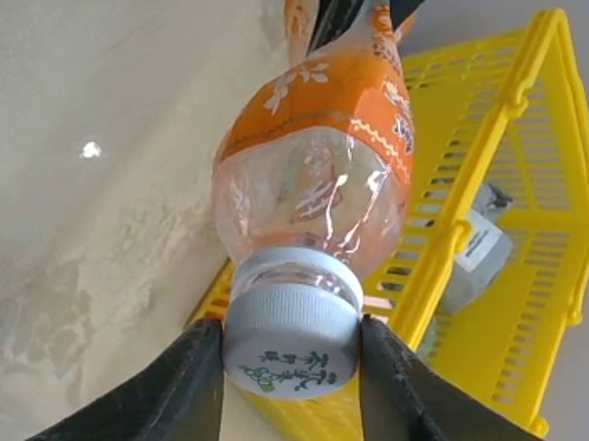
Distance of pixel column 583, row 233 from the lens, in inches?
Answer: ~31.4 in
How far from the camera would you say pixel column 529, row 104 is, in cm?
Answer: ~71.5 cm
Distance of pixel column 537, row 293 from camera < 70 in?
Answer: yep
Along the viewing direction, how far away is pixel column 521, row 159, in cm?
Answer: ~77.8 cm
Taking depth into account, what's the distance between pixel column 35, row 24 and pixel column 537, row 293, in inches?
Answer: ~23.7 in
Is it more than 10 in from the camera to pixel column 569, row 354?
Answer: yep
